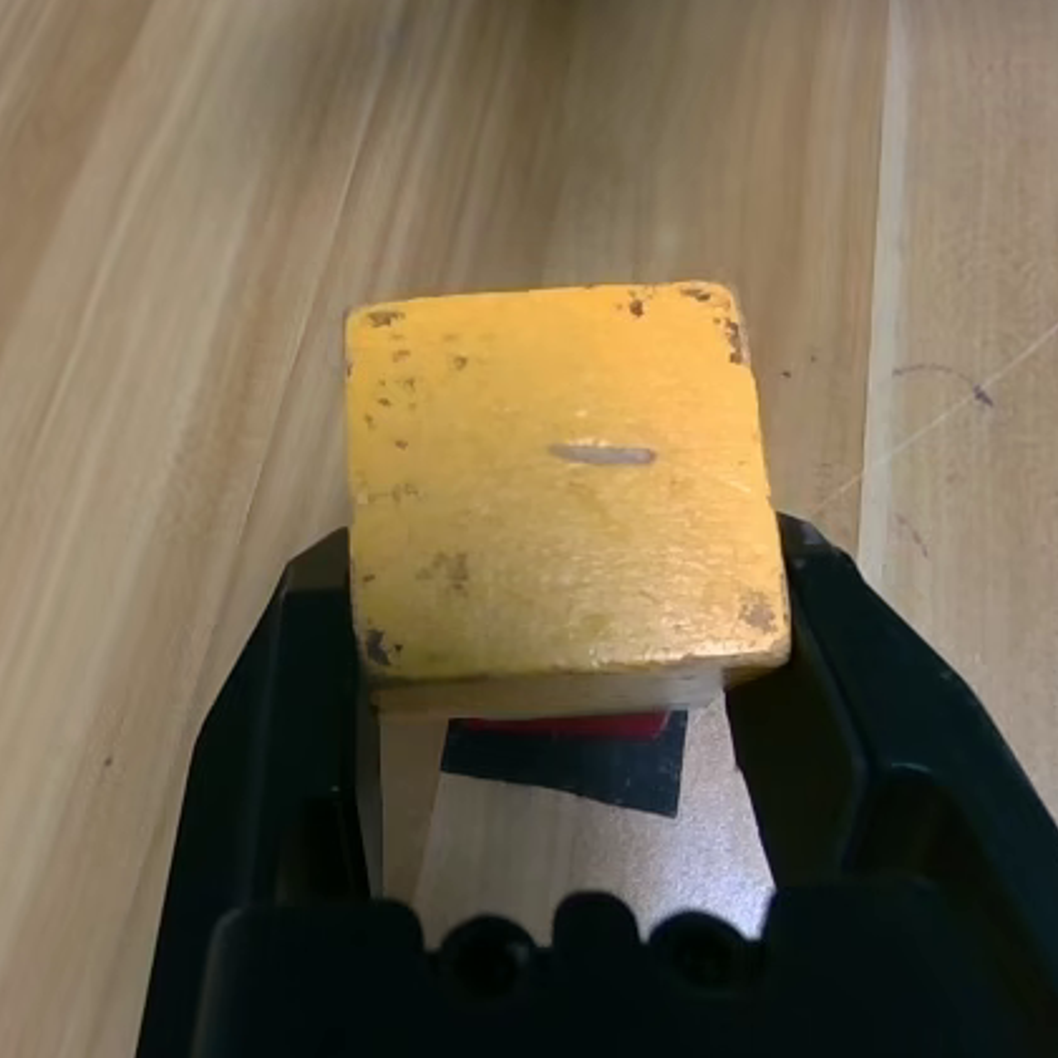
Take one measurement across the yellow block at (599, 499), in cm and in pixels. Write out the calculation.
Physical size ≈ 4.2 cm
Edge pixels: (354, 517), (767, 487)
Size in the image = √((767 - 354)² + (517 - 487)²) = 414 px
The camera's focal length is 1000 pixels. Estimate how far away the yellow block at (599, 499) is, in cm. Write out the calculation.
Depth = focal length × physical size / size in the image = 1000 × 4.2 / 414 = 10.1 cm
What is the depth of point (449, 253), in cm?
25.7
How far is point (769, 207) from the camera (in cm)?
25.2
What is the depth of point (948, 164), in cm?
25.2
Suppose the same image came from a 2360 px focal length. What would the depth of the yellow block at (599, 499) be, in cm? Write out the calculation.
Depth = focal length × physical size / size in the image = 2360 × 4.2 / 414 = 23.9 cm
